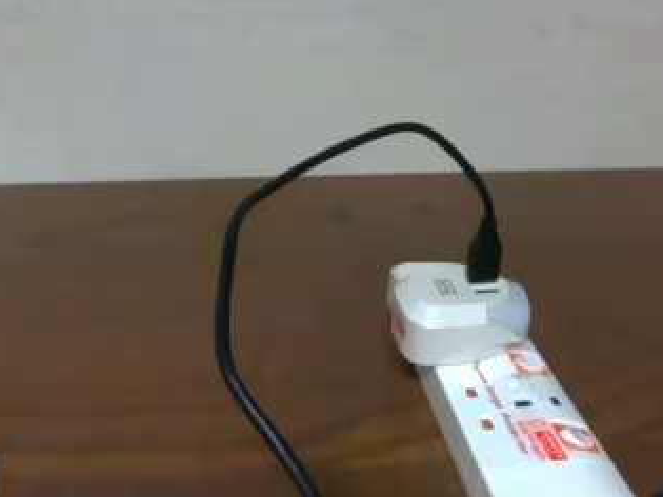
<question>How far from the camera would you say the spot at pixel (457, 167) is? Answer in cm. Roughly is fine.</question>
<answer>Somewhere near 65cm.</answer>
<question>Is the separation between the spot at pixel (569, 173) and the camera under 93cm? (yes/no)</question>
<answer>Yes.</answer>
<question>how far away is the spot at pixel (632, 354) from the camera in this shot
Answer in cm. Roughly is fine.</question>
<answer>It's 40cm away.</answer>
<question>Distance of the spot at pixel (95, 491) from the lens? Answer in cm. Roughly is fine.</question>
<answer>I'd estimate 31cm.</answer>
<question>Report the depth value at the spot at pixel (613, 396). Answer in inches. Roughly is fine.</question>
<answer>Depth: 15in.</answer>
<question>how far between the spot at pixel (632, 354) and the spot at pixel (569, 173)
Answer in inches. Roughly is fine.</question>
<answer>approx 11in</answer>
